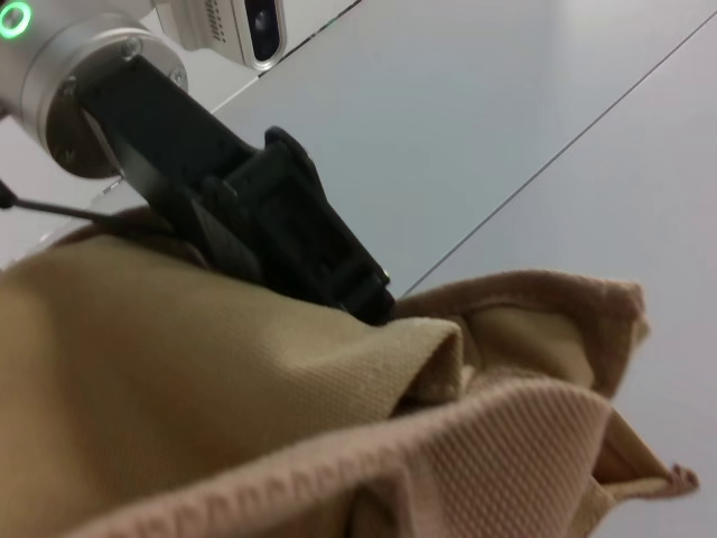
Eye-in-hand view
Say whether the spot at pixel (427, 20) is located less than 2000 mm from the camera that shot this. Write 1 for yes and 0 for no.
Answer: 1
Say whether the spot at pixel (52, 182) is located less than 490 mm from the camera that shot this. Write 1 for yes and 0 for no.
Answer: 0
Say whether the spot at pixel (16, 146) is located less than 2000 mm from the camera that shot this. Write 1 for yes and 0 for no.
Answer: 1
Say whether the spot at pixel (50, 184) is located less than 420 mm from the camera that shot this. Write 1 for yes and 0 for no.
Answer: 0
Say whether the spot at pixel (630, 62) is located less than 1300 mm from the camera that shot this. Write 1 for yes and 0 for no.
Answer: 1
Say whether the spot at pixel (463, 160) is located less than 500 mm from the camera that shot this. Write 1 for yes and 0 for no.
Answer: 0
